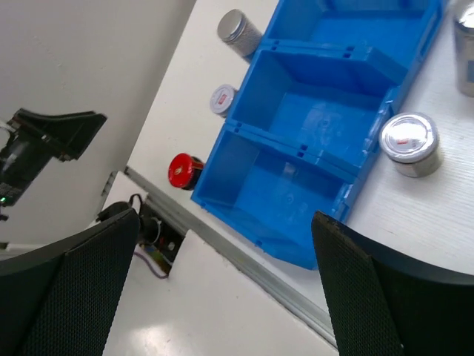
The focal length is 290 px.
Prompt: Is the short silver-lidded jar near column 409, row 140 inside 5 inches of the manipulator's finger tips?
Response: No.

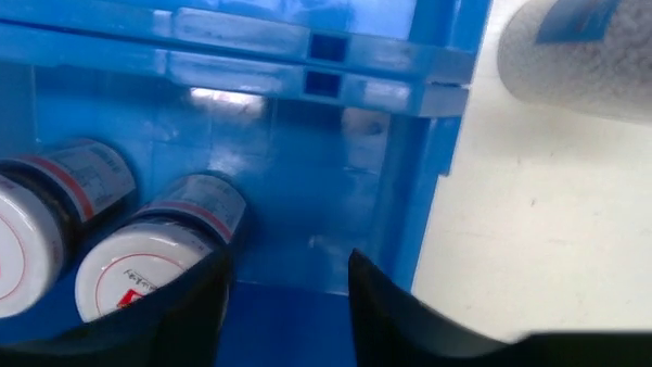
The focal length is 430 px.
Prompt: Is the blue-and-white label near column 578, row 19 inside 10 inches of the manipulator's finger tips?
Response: Yes.

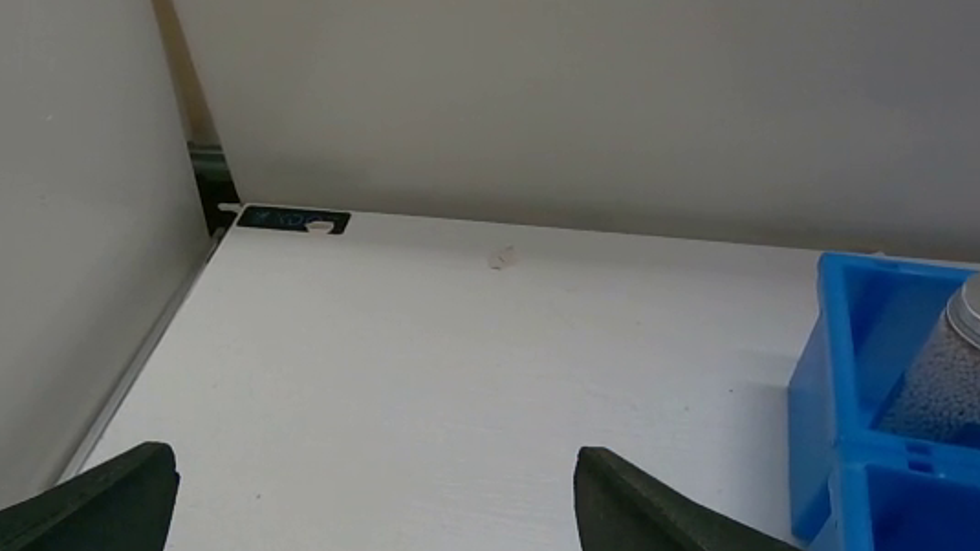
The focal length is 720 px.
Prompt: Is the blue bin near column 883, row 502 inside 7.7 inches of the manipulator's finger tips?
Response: No.

